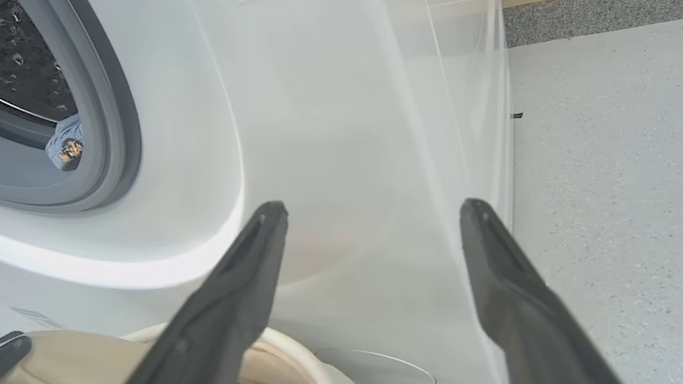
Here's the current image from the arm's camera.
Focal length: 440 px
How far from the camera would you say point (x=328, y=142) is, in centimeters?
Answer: Estimated at 18.1 cm.
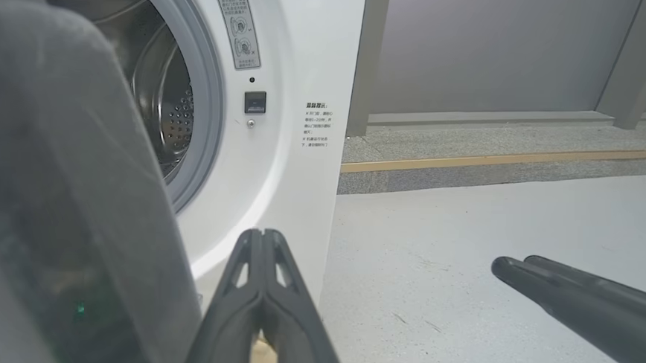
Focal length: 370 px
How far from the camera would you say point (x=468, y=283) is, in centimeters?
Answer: Estimated at 92.0 cm.
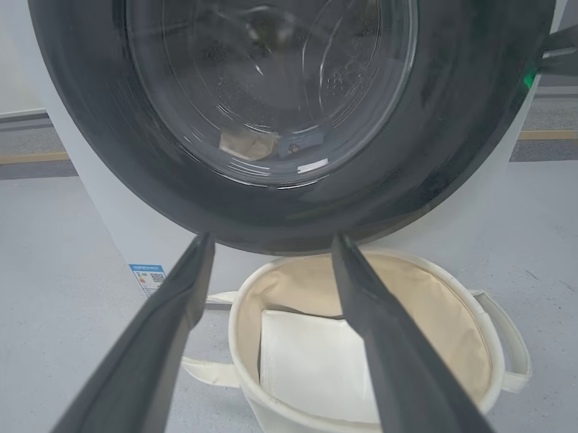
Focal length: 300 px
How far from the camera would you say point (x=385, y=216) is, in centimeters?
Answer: Estimated at 37.8 cm.
